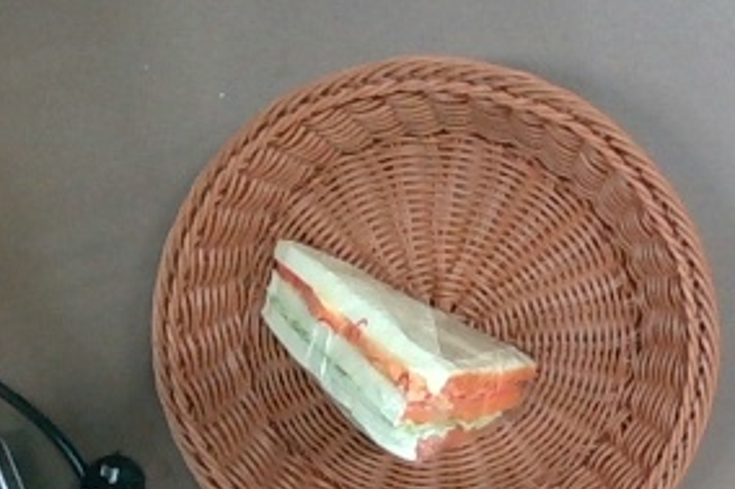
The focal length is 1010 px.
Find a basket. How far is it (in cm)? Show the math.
Position in the image: (573, 184)
Opposite edges: (153, 335), (720, 335)
Span in the image = 720 − 153 = 567 px
Physical span ≈ 30.0 cm
Depth = focal length × physical span ÷ span in the image = 1010 × 30.0 ÷ 567 = 53.4 cm
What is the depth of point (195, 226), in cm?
51.6
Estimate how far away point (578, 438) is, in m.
0.570
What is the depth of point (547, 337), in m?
0.561
